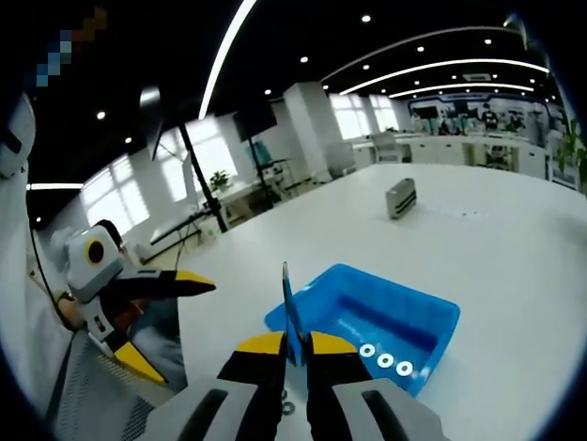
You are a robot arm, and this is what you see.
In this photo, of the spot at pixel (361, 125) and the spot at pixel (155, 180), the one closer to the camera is the spot at pixel (155, 180).
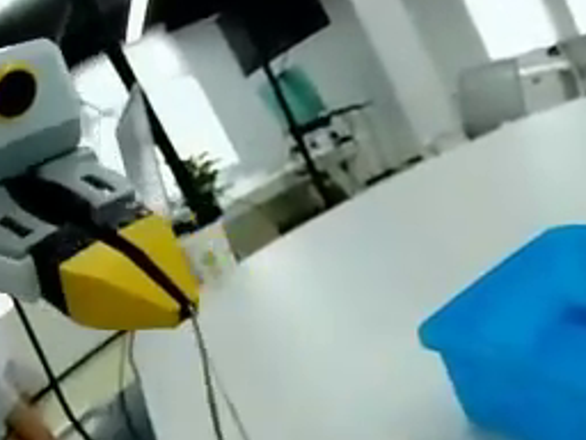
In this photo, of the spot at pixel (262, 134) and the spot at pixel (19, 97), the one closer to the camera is the spot at pixel (19, 97).
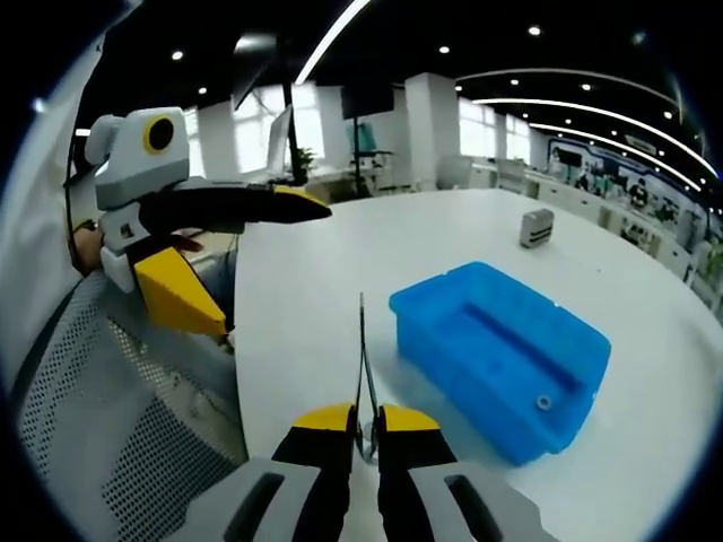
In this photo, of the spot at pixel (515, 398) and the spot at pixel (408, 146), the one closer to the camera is the spot at pixel (515, 398).
